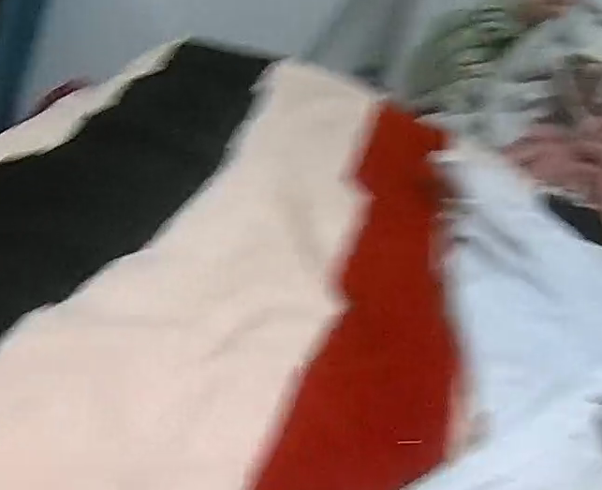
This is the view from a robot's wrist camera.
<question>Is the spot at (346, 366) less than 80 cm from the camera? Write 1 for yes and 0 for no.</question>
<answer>1</answer>
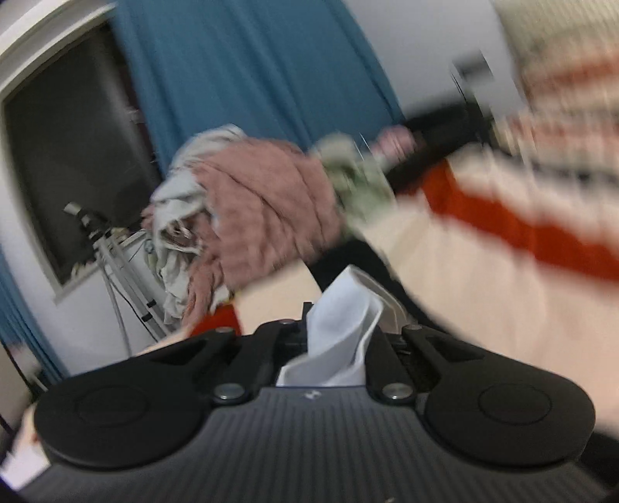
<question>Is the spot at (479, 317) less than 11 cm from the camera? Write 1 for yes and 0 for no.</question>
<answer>0</answer>
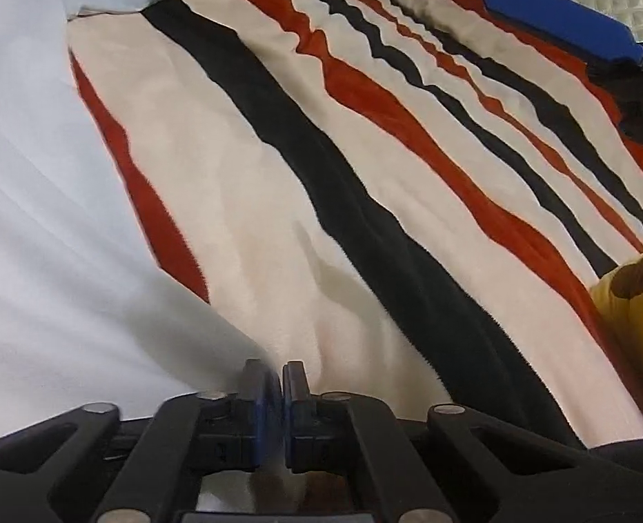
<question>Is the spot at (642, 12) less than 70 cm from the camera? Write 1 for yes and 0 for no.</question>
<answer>0</answer>
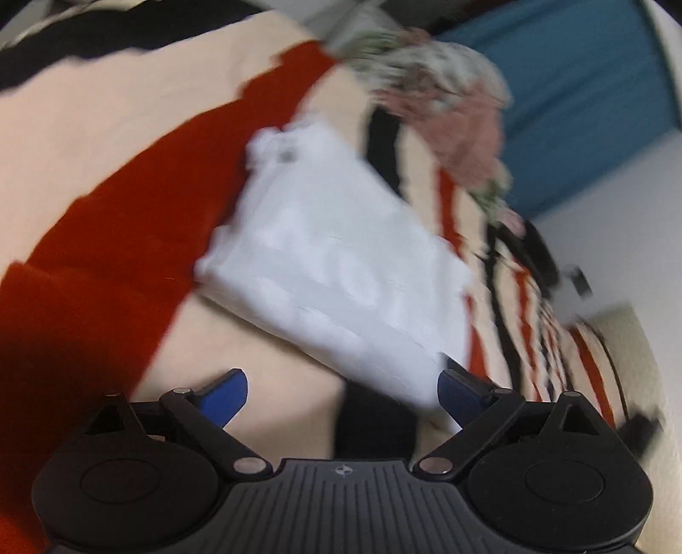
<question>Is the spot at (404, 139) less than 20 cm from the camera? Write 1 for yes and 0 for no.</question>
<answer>0</answer>
